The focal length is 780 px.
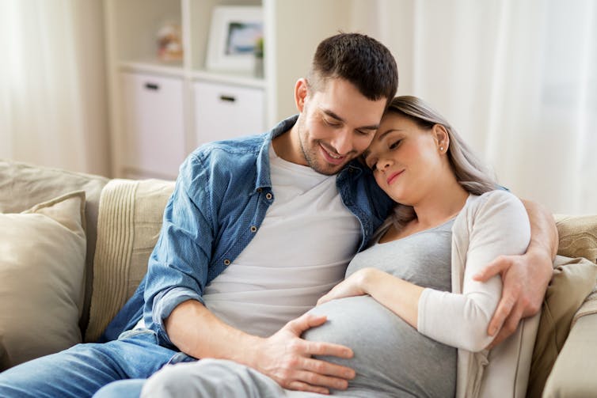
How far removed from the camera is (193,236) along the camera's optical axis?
1.77 metres

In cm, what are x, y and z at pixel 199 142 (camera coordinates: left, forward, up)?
(47, 364, 26)

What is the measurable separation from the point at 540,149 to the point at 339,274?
1.41 metres

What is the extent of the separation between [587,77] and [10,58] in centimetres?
244

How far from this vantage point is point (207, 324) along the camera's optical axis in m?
1.67

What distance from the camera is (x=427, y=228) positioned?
5.86 ft

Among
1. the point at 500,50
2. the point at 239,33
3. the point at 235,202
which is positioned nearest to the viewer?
the point at 235,202

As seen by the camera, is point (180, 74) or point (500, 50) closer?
point (500, 50)

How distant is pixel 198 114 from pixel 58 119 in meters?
0.69

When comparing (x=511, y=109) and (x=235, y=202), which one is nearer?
(x=235, y=202)

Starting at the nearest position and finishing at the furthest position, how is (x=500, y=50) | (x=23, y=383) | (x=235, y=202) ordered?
(x=23, y=383) → (x=235, y=202) → (x=500, y=50)

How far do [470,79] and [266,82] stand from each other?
844 mm

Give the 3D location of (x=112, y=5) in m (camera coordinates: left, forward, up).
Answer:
(0.90, 3.75, 0.93)

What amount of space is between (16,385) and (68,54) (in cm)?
244

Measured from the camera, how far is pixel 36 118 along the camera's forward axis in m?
3.61

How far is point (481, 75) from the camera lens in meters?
3.06

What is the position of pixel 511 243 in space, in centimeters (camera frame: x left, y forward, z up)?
(-44, 162, -9)

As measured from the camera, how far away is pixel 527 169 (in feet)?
9.82

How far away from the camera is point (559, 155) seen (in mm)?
2924

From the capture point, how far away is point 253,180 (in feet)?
6.14

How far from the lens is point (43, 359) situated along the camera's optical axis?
1.66m

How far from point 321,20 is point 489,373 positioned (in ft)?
6.85

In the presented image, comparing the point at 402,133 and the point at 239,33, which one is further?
the point at 239,33
